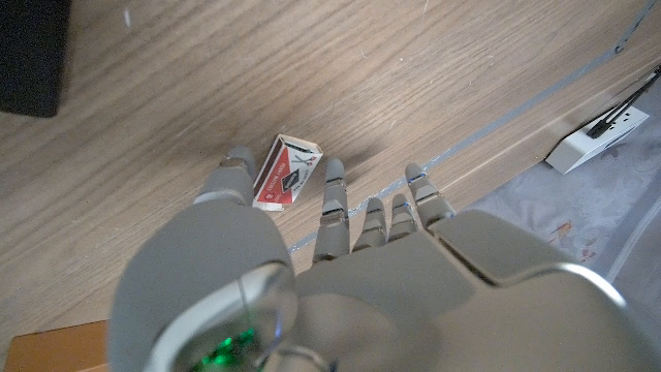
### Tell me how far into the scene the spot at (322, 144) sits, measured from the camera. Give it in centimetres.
Close to 19 cm.

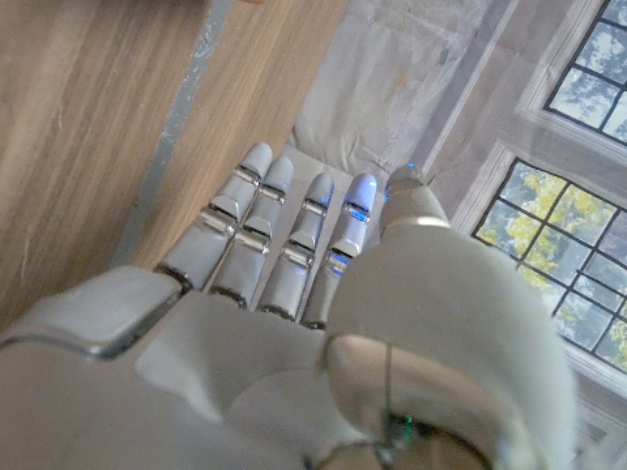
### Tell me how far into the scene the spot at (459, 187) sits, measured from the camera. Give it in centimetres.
Close to 42 cm.

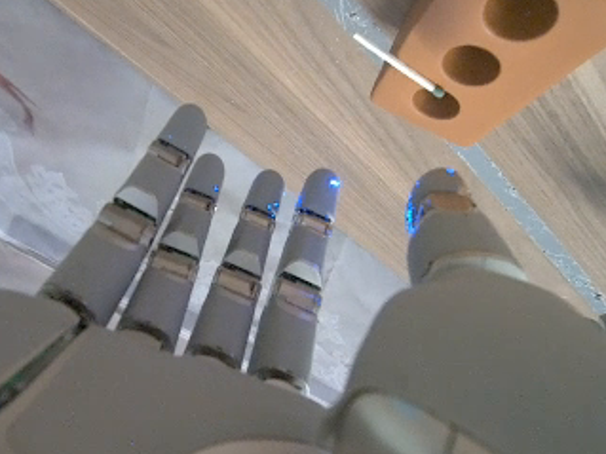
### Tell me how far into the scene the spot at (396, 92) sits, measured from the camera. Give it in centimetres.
Close to 21 cm.

